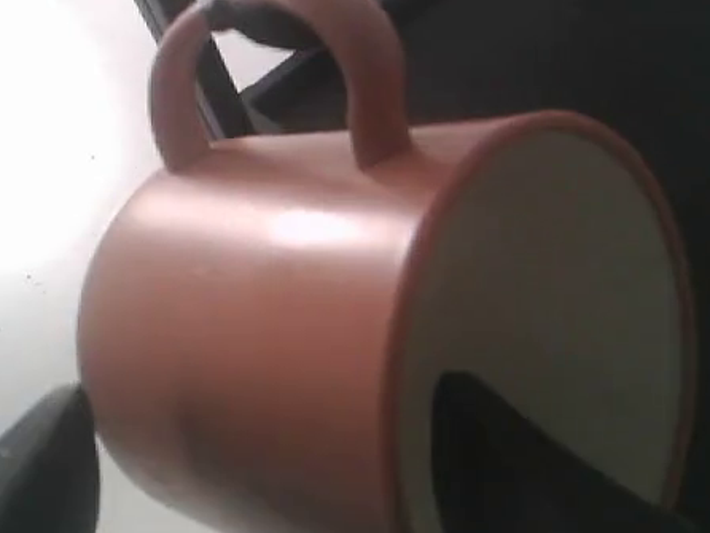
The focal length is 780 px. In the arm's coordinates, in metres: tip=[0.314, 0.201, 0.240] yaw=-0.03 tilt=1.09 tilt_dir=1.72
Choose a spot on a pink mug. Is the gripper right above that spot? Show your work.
Pink mug: pixel (247, 346)
Going straight down, the gripper lands at: (254, 452)
Error right in the image ≈ 0.004 m
Error up in the image ≈ 0.010 m
Image right, in the arm's axes = (cos(yaw), sin(yaw)) = (cos(-0.03), sin(-0.03)) = (1.000, -0.030)
Image up, in the arm's axes = (-sin(yaw), cos(yaw)) = (0.030, 1.000)
Move = error right × image right + error up × image up = 0.004 × (1.000, -0.030) + 0.010 × (0.030, 1.000) = (0.004, 0.010) m
New position = tip + move = (0.314, 0.201) + (0.004, 0.010) = (0.318, 0.211) m
Distance to move = √(0.004² + 0.010²) = 0.011 m
Lined up (within 0.02 m)? 0.011 < 0.02, so yes
